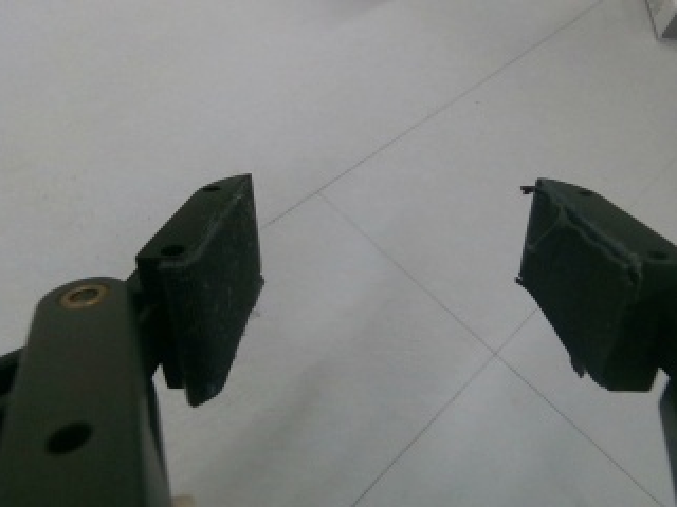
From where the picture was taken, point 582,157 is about eight inches away.
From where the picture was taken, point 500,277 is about seven inches away.
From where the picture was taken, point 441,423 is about six inches away.
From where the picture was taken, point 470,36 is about ten inches away.
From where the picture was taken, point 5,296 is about six inches away.
